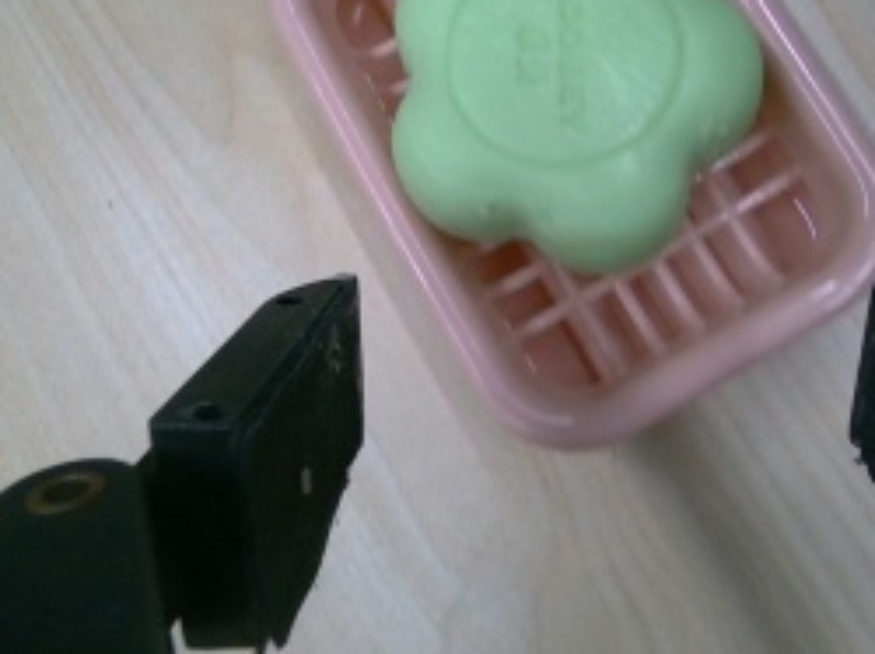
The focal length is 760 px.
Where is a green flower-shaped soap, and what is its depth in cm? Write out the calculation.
Pixel: (582, 64)
Opposite edges: (412, 80), (762, 90)
Apparent span = sqrt((762 - 412)^2 + (90 - 80)^2) = 350 px
Actual span ≈ 5.9 cm
Distance = focal length * actual span / apparent span = 760 * 5.9 / 350 = 12.8 cm
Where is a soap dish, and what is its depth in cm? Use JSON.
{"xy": [589, 351], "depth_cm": 15.1}
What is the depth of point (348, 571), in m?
0.166
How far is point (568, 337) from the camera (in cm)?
15.3
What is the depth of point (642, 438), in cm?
16.3
